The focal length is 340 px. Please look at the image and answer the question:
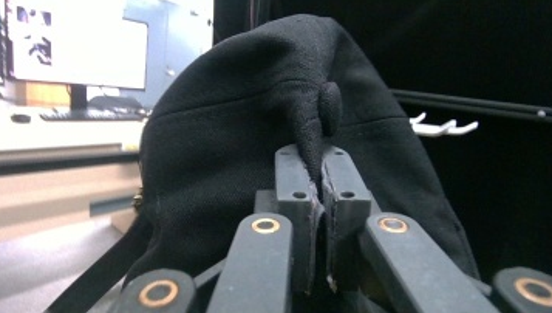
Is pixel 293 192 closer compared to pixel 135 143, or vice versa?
pixel 293 192

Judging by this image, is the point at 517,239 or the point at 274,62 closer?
the point at 274,62

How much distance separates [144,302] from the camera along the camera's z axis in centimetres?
5.4

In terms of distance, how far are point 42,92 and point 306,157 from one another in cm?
190.1

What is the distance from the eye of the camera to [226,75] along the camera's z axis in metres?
0.137

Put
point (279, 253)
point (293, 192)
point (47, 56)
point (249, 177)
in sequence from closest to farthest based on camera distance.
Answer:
point (279, 253)
point (293, 192)
point (249, 177)
point (47, 56)

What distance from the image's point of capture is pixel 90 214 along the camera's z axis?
1.468 m

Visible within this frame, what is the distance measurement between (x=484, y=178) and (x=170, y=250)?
2.513 feet

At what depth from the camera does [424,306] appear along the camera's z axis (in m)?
0.052

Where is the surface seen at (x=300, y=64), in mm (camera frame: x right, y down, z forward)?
(9, -35, 129)

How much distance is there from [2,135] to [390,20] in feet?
4.382

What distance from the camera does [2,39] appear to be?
1.383 meters

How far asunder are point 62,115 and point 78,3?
1.760 feet

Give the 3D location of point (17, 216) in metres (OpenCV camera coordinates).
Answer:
(-0.978, 0.225, 1.256)

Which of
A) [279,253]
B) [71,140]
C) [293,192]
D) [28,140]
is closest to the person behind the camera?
[279,253]

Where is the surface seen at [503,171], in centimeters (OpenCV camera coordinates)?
(47.3, 3.0, 69.7)

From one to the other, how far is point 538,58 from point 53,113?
68.46 inches

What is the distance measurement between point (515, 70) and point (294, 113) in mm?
734

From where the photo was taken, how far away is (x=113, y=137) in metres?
1.519

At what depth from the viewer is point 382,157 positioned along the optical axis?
6.13 inches

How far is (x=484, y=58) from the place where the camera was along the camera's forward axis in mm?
691

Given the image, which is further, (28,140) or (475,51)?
(28,140)

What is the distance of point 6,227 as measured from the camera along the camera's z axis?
48.69 inches
